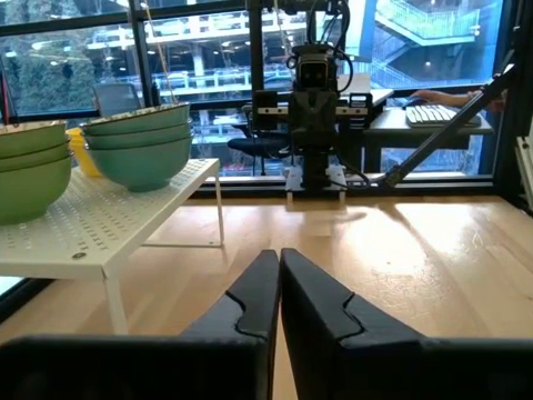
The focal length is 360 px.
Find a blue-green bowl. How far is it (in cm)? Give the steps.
Location: (101, 142)
Endpoints: (87, 143), (190, 131)
Size in the image = sqrt((190 - 87)^2 + (143 - 131)^2) = 104 px
Actual size: about 10.2 cm
Depth = focal length * actual size / size in the image = 360 * 10.2 / 104 = 35.3 cm
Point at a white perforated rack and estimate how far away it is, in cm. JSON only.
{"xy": [77, 245], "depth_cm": 26.8}
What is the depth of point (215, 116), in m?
3.453
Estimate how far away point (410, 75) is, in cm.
315.4
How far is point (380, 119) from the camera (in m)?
1.275
